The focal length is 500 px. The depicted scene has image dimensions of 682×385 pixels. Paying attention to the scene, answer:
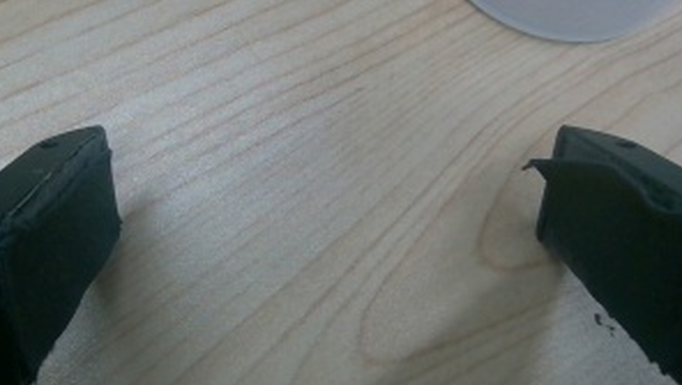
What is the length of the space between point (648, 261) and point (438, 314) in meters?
0.036

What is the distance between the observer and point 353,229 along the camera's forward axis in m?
0.102

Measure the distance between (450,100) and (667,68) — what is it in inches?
2.09

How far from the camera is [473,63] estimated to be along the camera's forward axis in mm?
119

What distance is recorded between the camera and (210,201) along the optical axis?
101 millimetres

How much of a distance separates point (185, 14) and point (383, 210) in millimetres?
67

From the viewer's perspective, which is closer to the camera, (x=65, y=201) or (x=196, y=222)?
(x=65, y=201)

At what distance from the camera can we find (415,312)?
0.097m

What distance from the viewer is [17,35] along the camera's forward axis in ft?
0.362

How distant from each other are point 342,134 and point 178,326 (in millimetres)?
51

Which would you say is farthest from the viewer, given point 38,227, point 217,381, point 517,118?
point 517,118

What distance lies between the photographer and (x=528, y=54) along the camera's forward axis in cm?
12.1

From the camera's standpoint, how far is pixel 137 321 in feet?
0.301

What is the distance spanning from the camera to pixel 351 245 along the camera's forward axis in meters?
0.101

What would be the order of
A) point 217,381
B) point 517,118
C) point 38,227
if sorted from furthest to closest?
point 517,118
point 217,381
point 38,227

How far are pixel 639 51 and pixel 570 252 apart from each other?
61 mm

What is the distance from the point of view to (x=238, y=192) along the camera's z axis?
10.2cm

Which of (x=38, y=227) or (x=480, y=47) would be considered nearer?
(x=38, y=227)

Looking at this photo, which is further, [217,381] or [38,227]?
[217,381]

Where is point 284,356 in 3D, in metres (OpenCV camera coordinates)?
(-0.011, 0.030, 0.092)

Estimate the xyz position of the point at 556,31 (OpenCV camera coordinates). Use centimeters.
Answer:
(5.1, -3.9, 12.3)

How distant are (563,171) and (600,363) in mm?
37

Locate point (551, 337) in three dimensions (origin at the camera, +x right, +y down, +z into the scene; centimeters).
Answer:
(3.9, 2.7, 9.8)
